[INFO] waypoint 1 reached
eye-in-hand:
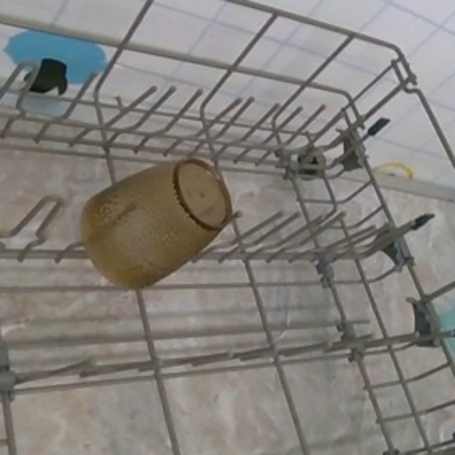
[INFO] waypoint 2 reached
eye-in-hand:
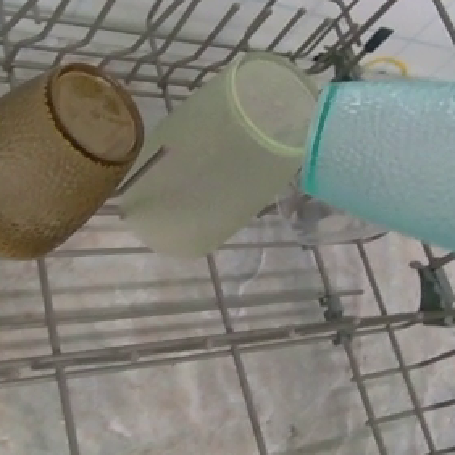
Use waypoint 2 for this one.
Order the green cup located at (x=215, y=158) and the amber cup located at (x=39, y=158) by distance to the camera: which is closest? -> amber cup
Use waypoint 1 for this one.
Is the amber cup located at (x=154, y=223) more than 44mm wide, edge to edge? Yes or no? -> yes
